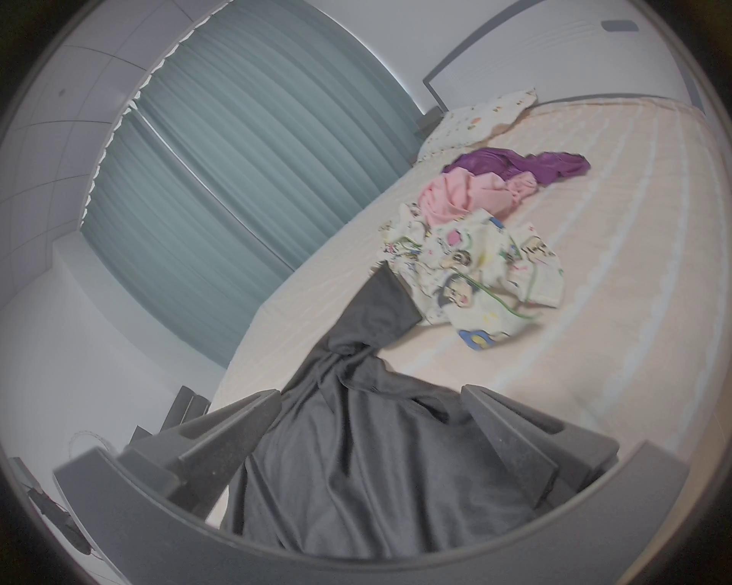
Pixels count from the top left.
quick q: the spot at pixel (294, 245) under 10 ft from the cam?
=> yes
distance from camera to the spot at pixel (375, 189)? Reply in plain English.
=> I'd say 4.8 ft.
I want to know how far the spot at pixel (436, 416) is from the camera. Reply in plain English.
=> 0.5 ft, roughly.
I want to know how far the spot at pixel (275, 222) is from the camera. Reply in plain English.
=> Roughly 4.8 ft from the viewpoint.
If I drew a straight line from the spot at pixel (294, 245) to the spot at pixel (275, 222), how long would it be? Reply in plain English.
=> Straight line: 0.8 ft.
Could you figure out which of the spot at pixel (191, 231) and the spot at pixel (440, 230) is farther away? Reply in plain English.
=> The spot at pixel (191, 231) sits farther back.
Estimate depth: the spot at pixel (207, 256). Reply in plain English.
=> 4.8 ft or so.
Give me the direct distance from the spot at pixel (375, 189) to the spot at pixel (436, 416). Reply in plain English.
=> It's about 5.3 ft.
